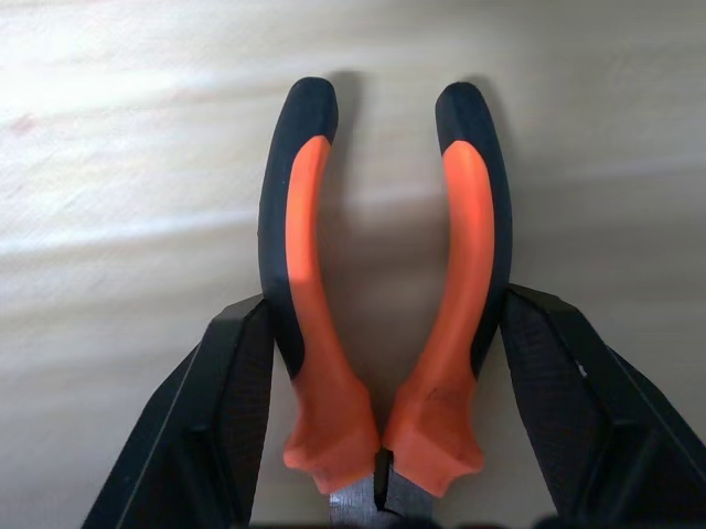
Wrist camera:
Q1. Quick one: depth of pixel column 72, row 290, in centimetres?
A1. 11.1 cm

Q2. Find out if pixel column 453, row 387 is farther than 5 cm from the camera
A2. Yes

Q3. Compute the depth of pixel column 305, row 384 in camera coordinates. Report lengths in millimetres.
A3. 90 mm

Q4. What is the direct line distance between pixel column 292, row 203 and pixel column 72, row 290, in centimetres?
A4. 6.4 cm

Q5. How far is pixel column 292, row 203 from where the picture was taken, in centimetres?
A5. 9.5 cm

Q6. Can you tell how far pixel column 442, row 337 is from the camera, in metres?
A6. 0.090 m

